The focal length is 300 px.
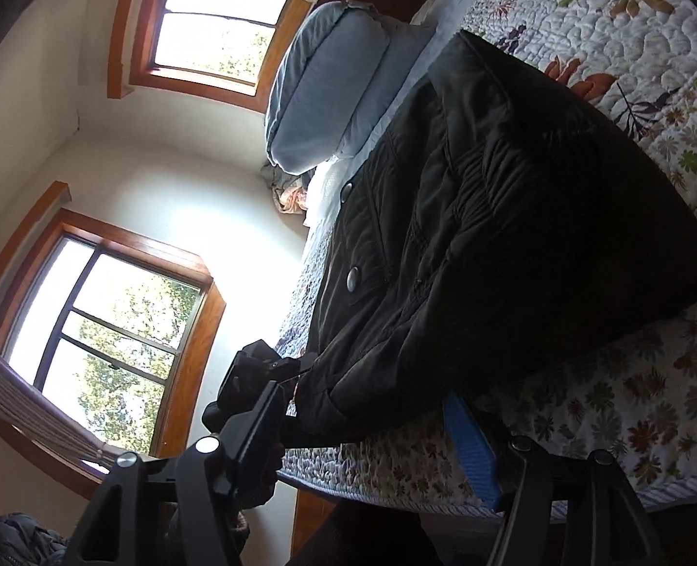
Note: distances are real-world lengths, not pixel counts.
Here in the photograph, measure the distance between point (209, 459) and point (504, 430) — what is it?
8.7 cm

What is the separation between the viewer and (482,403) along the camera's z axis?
0.157 meters

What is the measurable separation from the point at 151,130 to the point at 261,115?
1072mm

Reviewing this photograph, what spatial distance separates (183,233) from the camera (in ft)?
5.950

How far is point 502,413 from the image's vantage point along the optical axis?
138 mm

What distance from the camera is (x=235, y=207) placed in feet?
6.905

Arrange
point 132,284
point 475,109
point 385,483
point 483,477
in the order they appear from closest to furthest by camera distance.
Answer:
1. point 483,477
2. point 475,109
3. point 385,483
4. point 132,284

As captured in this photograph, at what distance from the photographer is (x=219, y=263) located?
183.2 cm

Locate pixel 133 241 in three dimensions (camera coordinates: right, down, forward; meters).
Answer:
(-1.429, -0.310, 1.606)

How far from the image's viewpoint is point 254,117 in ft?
6.320

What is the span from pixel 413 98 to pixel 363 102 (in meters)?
0.868

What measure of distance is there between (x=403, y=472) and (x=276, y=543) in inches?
62.82

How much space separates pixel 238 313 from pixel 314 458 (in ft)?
4.813

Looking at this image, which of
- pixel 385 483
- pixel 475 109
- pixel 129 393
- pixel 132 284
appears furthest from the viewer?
pixel 132 284

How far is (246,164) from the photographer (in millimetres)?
2271

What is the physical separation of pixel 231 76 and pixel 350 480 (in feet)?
8.248

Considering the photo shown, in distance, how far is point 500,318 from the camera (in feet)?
0.293

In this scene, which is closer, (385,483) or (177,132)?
(385,483)

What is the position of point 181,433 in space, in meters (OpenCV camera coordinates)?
(-0.880, 0.748, 1.224)

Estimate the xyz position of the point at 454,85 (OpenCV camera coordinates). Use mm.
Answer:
(45, -89, 106)

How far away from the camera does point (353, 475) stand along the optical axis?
0.277m

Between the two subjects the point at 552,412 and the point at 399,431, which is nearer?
the point at 552,412

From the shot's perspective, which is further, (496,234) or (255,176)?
(255,176)
